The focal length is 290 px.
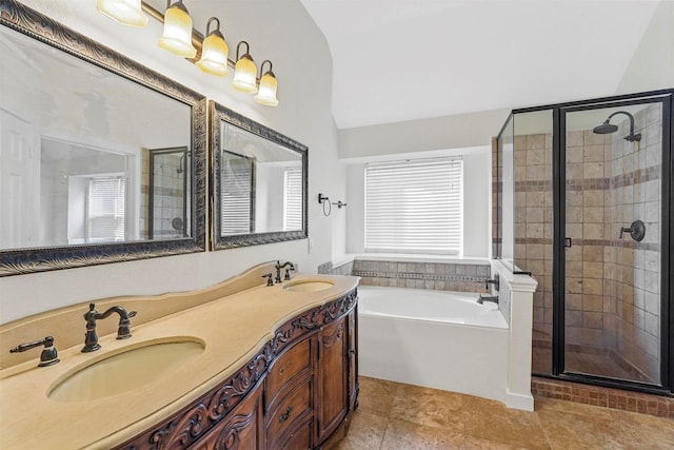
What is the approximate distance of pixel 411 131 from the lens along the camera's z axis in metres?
3.37

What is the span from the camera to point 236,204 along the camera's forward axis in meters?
1.65

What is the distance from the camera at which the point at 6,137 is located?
30.6 inches

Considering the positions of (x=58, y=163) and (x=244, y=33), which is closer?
(x=58, y=163)

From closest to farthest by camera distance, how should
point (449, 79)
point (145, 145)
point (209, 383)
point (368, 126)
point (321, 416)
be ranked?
point (209, 383)
point (145, 145)
point (321, 416)
point (449, 79)
point (368, 126)

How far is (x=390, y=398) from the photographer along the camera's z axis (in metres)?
2.17

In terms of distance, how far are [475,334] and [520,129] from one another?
6.51 feet

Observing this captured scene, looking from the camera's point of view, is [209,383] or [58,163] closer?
[209,383]

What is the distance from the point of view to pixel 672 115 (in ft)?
6.82

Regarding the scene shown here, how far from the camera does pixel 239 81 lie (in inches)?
59.1

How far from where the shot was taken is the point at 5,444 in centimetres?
51

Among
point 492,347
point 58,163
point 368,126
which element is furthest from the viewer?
point 368,126

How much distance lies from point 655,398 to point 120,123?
3470mm

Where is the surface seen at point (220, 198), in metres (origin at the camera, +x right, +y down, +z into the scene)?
(-0.61, -0.14, 1.53)

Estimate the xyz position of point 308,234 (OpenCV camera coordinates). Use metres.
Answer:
(-0.24, 0.08, 2.44)

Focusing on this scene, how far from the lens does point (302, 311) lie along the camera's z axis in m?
1.29

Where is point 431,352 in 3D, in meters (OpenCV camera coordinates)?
(0.75, 1.01, 2.31)

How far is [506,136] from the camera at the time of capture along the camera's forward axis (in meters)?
2.83

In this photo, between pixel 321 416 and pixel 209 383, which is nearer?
pixel 209 383

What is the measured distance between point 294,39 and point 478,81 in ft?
5.88

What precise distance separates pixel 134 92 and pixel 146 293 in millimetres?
777

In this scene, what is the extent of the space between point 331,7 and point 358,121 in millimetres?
1295

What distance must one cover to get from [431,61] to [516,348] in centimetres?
252
